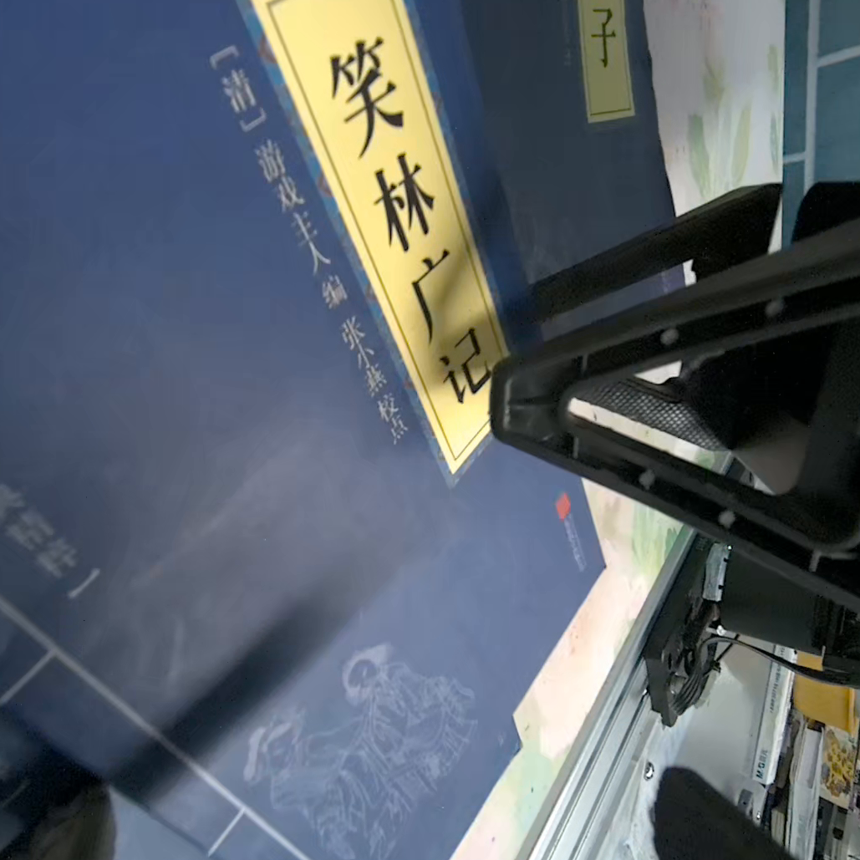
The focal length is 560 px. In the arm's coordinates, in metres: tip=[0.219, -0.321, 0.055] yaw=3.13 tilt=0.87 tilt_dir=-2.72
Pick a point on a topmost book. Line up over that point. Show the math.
Topmost book: at (138, 288)
Where the gripper would land: (285, 713)
Error right in the picture ≈ -0.025 m
Error up in the picture ≈ 0.076 m
Picture right, in the arm's axes = (cos(yaw), sin(yaw)) = (cos(3.13), sin(3.13)) = (-1.000, 0.012)
Picture up, in the arm's axes = (-sin(yaw), cos(yaw)) = (-0.012, -1.000)
Move = error right × picture right + error up × picture up = -0.025 × (-1.000, 0.012) + 0.076 × (-0.012, -1.000) = (0.024, -0.076) m
New position = tip + move = (0.219, -0.321) + (0.024, -0.076) = (0.243, -0.397) m
Length of the move = √(0.024² + (-0.076)²) = 0.080 m
Lined up already (within 0.02 m)? 0.080 ≥ 0.02, so no
